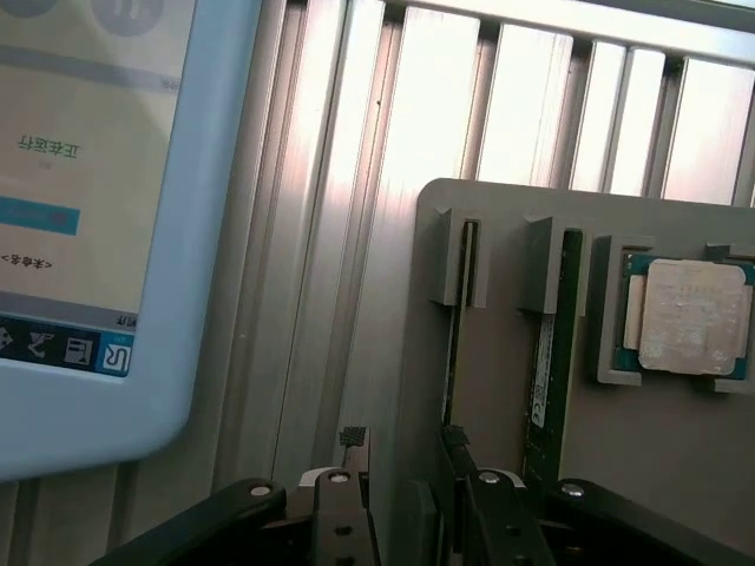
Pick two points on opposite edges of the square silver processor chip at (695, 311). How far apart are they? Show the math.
Real size ≈ 4.3 cm
Edge pixels: (689, 374), (701, 261)
Apparent size = √((701 - 689)² + (374 - 261)²) = 114 px
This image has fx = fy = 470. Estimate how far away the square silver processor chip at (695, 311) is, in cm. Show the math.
Distance from the camera = focal length · real size / apparent size = 470 · 4.3 / 114 = 17.7 cm
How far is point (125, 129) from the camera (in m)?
0.156
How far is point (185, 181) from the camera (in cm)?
15.3
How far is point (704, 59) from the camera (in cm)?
19.4
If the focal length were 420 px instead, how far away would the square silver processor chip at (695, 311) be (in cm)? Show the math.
Distance from the camera = focal length · real size / apparent size = 420 · 4.3 / 114 = 15.8 cm
